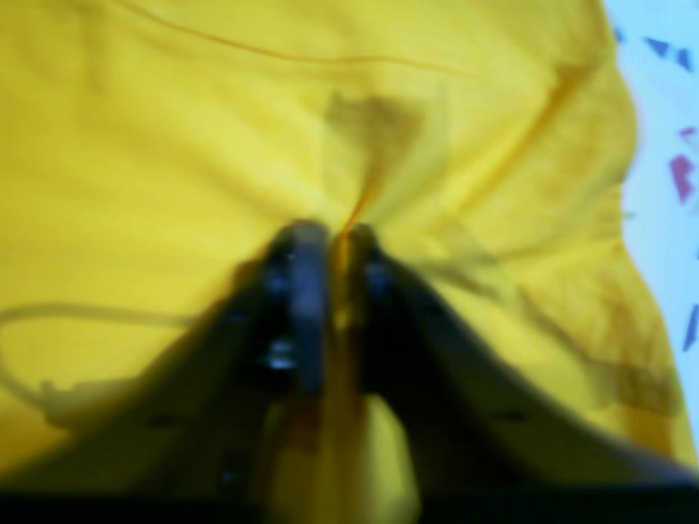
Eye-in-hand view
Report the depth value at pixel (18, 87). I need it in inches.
About 4 in
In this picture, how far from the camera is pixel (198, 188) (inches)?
About 4 in
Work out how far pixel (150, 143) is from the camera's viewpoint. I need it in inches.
About 4 in
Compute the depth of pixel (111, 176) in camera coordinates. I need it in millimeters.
About 98 mm
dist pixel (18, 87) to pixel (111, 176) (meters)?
About 0.03 m
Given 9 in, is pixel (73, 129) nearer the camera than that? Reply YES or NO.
YES
